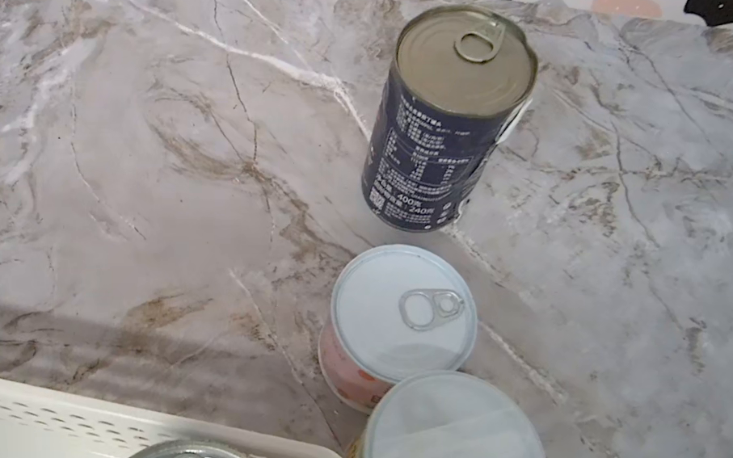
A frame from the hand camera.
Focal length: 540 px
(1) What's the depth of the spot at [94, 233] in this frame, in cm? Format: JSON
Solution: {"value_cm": 34.7}
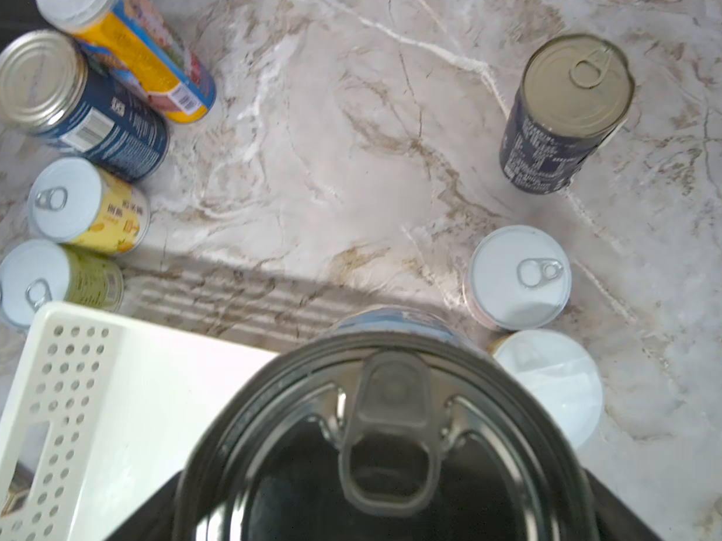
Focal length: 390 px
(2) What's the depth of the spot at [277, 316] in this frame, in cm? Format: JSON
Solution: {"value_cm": 38.2}
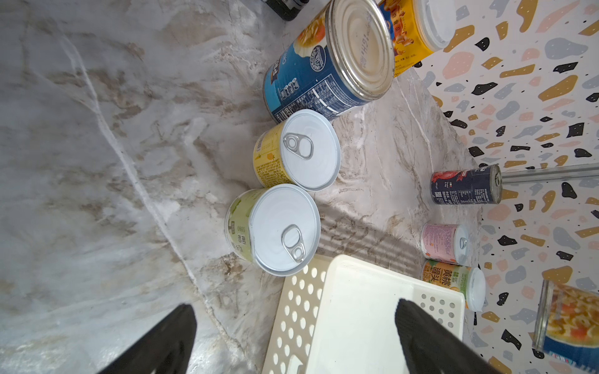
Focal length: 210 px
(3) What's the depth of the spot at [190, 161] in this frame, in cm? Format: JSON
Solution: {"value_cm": 19.6}
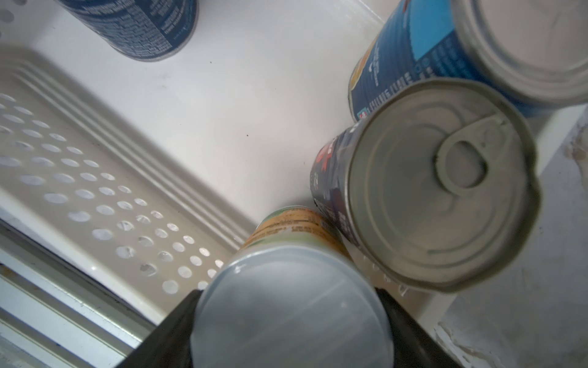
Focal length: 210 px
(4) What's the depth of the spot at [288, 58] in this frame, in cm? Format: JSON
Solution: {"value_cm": 17.6}
